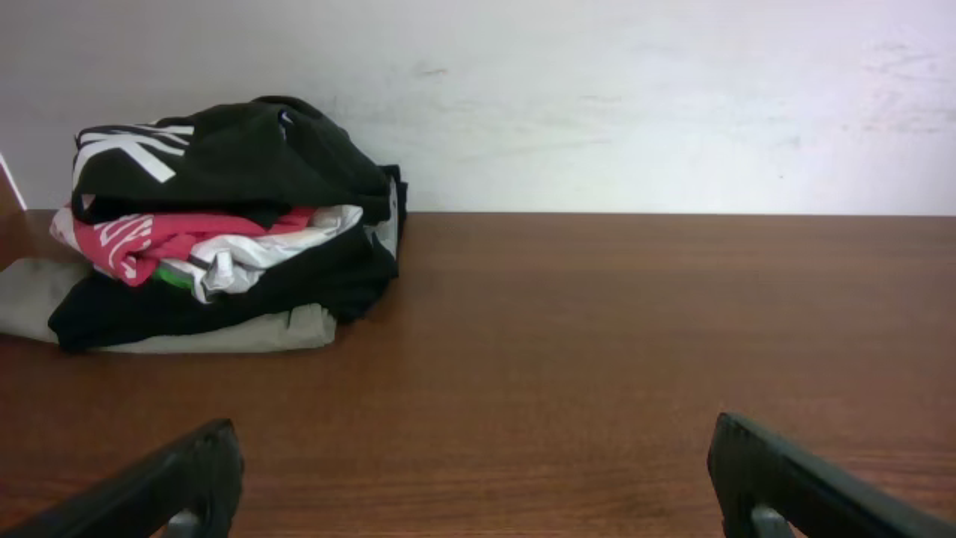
Question: Horizontal alignment with the black garment at (247,157) requires moving which way, left or right?
Answer: left

Question: How far ahead, along the approach direction, is the black garment at (247,157) from the gripper fingers?
Answer: 0.312 m

